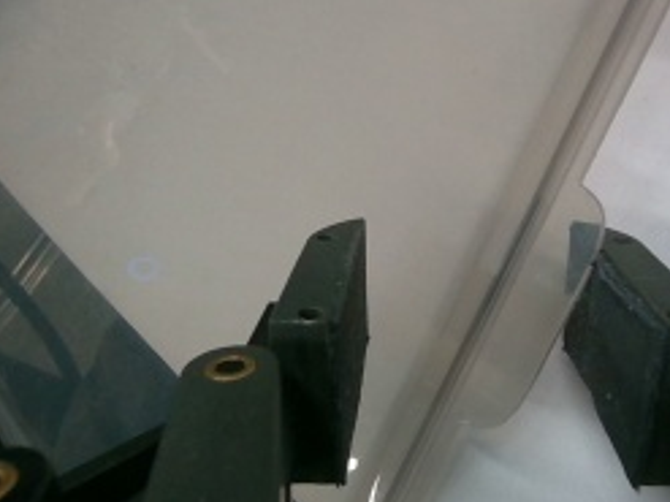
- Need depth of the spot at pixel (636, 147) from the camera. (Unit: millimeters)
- 113 millimeters
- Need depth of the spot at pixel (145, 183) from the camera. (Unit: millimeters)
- 184 millimeters
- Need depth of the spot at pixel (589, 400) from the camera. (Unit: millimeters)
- 102 millimeters
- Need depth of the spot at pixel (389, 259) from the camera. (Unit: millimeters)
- 133 millimeters
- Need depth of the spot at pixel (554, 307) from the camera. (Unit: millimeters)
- 93 millimeters
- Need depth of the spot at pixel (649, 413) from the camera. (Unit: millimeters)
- 68 millimeters
